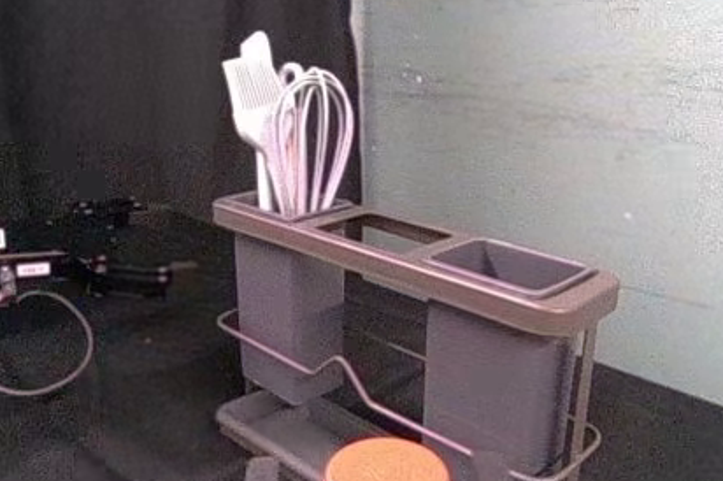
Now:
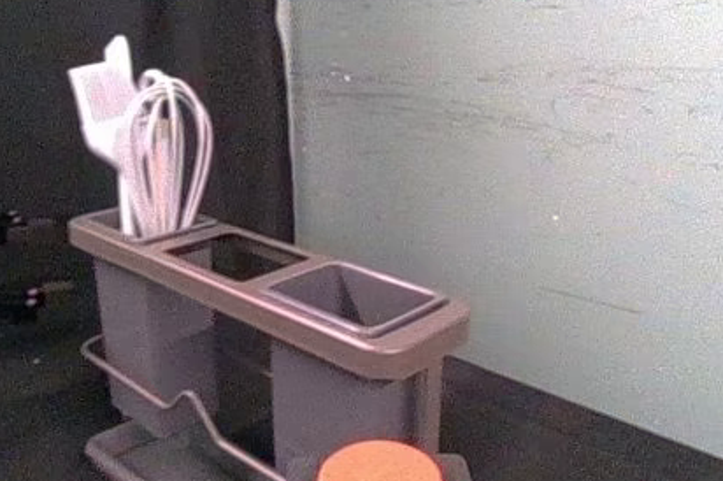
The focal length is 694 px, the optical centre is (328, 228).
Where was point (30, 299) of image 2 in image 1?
[161, 276]
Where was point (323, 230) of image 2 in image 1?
hidden
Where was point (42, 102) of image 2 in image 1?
[130, 98]
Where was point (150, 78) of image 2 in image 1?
[289, 70]
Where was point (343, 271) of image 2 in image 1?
[488, 246]
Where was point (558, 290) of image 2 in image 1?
[630, 287]
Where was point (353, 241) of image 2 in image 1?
hidden
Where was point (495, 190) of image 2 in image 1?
[567, 188]
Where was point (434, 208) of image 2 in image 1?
[503, 205]
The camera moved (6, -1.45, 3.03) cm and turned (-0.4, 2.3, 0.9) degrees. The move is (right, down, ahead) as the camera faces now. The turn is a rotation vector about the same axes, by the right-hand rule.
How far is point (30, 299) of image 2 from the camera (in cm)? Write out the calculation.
In image 1: (161, 276)
Lens distortion: small
Corrected for the turn = (161, 276) rotated by (0.4, -2.3, -0.9) degrees = (132, 274)
Parallax in x = 132 − 30 = 102 px
Pixels from centre = 132 − 328 = -196 px
Depth = (focal length × move right − pixels from centre × move ahead) ÷ parallax = (694 × 6 − (-196) × 3.03) ÷ 102 = (4164 − (-593.88)) ÷ 102 = 4757.88 ÷ 102 = 46.6 cm
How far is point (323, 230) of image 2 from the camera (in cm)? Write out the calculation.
In image 1: hidden, so can't triangulate
Depth by eye ≈ 108.4 cm
